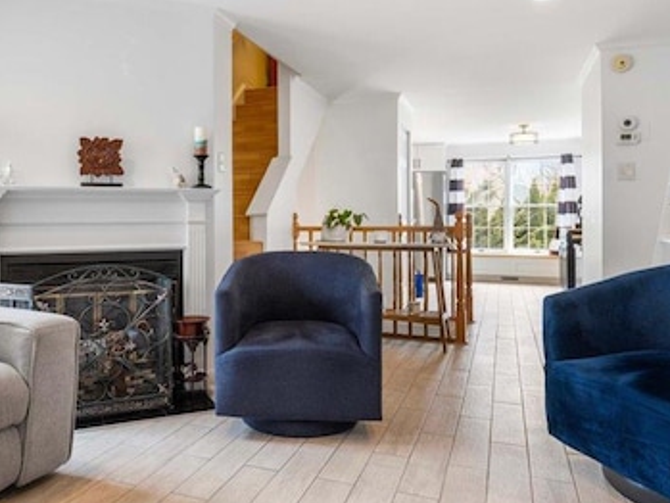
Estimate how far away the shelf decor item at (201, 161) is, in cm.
352.6
